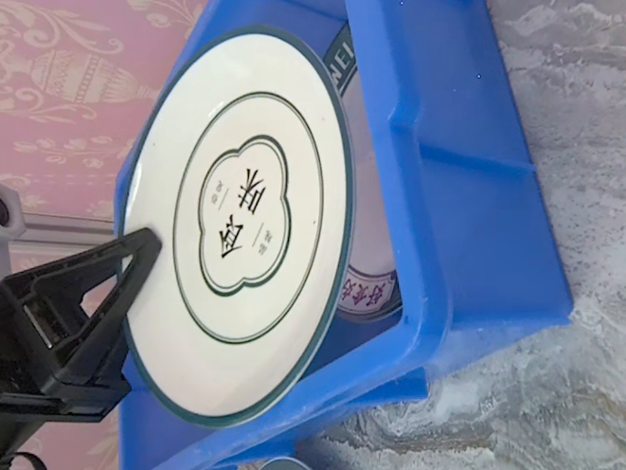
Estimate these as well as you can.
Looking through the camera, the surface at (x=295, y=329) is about 28.2 cm away.
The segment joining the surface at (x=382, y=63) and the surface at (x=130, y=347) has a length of 21.9 cm.
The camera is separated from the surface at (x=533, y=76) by 29.1 cm.
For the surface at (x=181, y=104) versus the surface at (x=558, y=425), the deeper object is the surface at (x=181, y=104).
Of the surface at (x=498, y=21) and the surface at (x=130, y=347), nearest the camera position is the surface at (x=498, y=21).
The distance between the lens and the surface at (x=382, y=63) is 23.2 cm.
